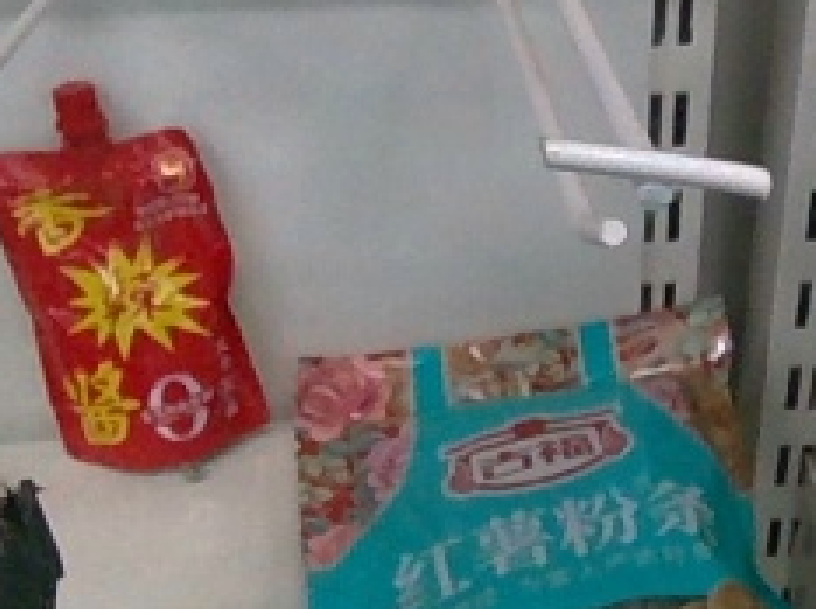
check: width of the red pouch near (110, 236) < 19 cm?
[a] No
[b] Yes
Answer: b
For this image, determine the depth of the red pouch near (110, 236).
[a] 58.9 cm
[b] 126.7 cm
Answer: a
